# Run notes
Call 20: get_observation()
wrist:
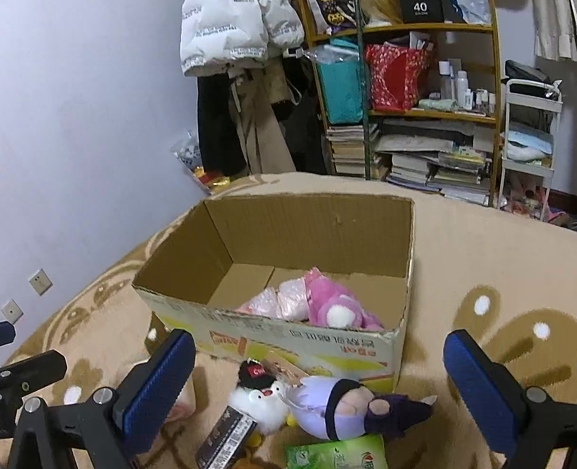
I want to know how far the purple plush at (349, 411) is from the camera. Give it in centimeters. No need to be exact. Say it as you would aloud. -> Seventeen centimetres
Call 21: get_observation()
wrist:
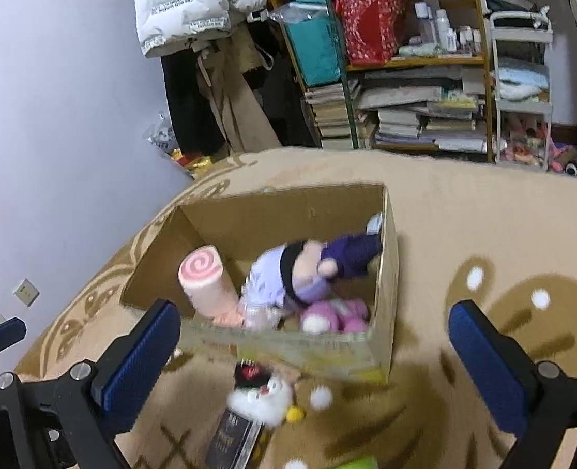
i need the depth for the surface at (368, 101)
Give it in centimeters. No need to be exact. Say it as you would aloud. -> One hundred five centimetres
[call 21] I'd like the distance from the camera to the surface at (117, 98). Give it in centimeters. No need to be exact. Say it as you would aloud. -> One hundred nine centimetres
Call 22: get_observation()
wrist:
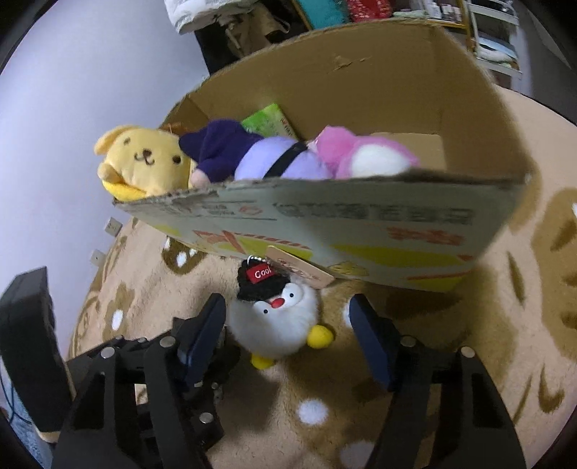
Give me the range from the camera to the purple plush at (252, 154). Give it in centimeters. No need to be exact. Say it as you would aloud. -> Eleven centimetres
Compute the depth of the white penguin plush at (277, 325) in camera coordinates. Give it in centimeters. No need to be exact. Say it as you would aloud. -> Twelve centimetres
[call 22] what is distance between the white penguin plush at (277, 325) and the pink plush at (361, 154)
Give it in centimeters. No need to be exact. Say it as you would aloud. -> Ten centimetres
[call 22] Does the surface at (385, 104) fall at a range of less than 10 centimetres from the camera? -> No
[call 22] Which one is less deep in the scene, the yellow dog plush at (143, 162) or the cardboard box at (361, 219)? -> The cardboard box
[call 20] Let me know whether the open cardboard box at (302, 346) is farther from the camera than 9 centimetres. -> Yes
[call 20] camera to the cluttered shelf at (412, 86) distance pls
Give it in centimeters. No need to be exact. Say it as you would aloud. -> Eighty-eight centimetres
